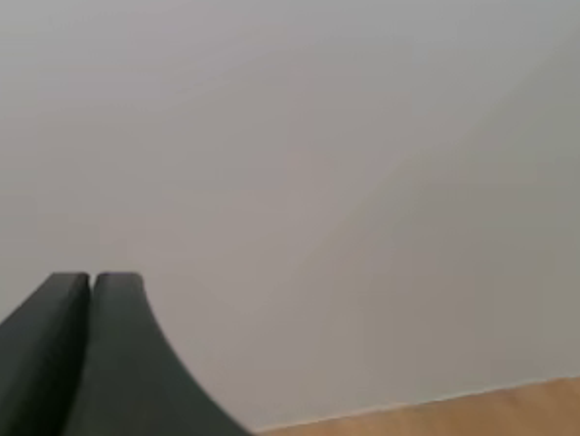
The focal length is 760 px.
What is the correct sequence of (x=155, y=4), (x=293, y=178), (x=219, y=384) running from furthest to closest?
(x=219, y=384)
(x=293, y=178)
(x=155, y=4)

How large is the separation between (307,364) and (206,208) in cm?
15.5

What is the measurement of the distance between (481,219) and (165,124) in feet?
0.796

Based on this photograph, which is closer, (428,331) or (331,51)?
(331,51)

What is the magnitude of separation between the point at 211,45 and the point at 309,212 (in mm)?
145

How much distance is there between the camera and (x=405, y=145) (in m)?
0.561

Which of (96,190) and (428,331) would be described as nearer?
(96,190)

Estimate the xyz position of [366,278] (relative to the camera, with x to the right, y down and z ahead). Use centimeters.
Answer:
(5.6, 4.4, 60.3)

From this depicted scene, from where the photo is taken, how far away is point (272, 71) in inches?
20.97

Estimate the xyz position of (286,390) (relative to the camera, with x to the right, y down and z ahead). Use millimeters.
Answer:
(-6, 136, 640)

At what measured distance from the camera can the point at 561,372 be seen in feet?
2.107

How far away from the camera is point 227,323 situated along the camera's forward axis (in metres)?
0.613

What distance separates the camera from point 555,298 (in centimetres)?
61.7

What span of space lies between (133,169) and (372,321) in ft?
0.720

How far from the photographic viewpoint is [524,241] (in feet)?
1.959

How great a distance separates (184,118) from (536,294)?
29.6cm

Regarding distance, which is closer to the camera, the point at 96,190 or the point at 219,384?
the point at 96,190

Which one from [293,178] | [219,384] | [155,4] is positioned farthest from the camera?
[219,384]

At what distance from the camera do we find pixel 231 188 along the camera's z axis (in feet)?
1.859

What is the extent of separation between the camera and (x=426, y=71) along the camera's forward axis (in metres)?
0.540

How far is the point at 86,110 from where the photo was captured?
53.4cm

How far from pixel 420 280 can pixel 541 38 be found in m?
0.198

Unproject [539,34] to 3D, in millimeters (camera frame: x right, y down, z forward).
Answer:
(169, -126, 534)
